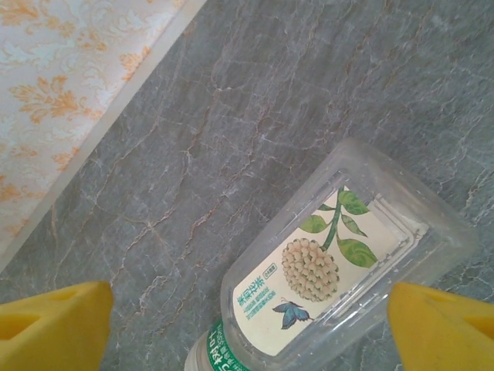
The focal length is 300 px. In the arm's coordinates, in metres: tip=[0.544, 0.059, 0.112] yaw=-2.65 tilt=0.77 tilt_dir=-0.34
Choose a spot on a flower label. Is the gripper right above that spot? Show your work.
Flower label: at (332, 270)
Where the gripper would land: (289, 279)
Offset right in the picture: about 0.018 m
Offset up in the picture: about 0.005 m
Picture right, in the arm's axes = (cos(yaw), sin(yaw)) = (cos(-2.65), sin(-2.65)) = (-0.882, -0.472)
Picture up, in the arm's axes = (-sin(yaw), cos(yaw)) = (0.472, -0.882)
Move = offset right * picture right + offset up * picture up = 0.018 * (-0.882, -0.472) + 0.005 * (0.472, -0.882) = (-0.014, -0.013) m
Target = tip + move = (0.544, 0.059) + (-0.014, -0.013) = (0.530, 0.046) m
Distance to move = sqrt((-0.014)^2 + (-0.013)^2) = 0.019 m
Lined up (within 0.02 m)? 0.019 < 0.02, so yes
